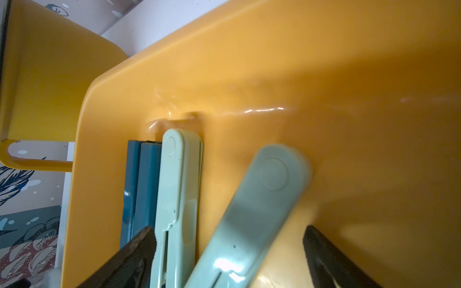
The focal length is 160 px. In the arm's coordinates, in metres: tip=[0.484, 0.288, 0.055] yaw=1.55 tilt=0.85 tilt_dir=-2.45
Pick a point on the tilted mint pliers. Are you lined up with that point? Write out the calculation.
Tilted mint pliers: pixel (259, 209)
Going straight down, the gripper lands at: (236, 230)
Offset right in the picture ~ 0.016 m
Offset up in the picture ~ 0.014 m
Picture right, in the arm's axes = (cos(yaw), sin(yaw)) = (cos(1.55), sin(1.55)) = (0.021, 1.000)
Picture up, in the arm's axes = (-sin(yaw), cos(yaw)) = (-1.000, 0.021)
Move = offset right * picture right + offset up * picture up = 0.016 * (0.021, 1.000) + 0.014 * (-1.000, 0.021) = (-0.014, 0.016) m
Goal = tip + move = (0.484, 0.288) + (-0.014, 0.016) = (0.470, 0.304) m
Length of the move = sqrt((-0.014)**2 + 0.016**2) = 0.021 m
Lined up (within 0.02 m)? 0.021 >= 0.02, so no
